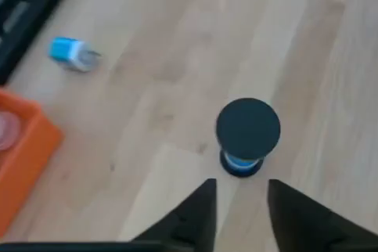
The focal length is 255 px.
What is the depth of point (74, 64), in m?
0.29
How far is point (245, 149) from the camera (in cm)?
17.2
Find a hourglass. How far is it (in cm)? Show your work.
Location: (248, 134)
Edges: (218, 118), (269, 152)
Size in pixels = √((269 - 218)² + (152 - 118)²) = 61 px
Actual size ≈ 4.2 cm
Distance from the camera = focal length × actual size / size in pixels = 255 × 4.2 / 61 = 17.6 cm
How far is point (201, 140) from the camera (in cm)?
27.5
